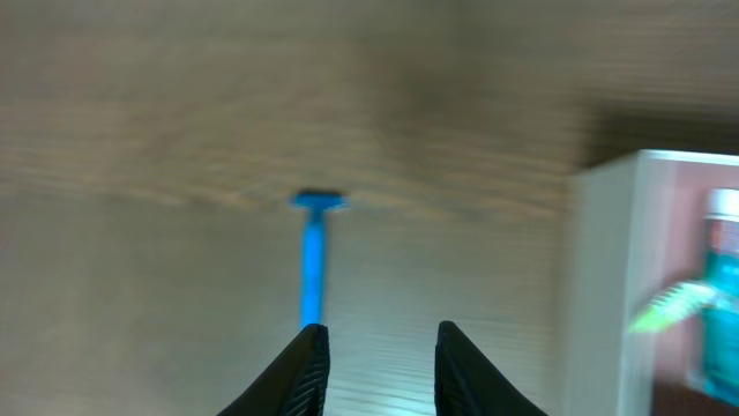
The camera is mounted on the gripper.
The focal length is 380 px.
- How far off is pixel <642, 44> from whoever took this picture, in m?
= 0.293
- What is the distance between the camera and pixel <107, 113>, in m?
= 0.323
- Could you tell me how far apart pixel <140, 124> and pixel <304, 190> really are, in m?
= 0.156
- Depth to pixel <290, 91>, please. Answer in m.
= 0.312
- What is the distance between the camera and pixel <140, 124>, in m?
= 0.320
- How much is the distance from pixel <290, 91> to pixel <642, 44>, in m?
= 0.284
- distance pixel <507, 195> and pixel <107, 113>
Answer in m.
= 0.345
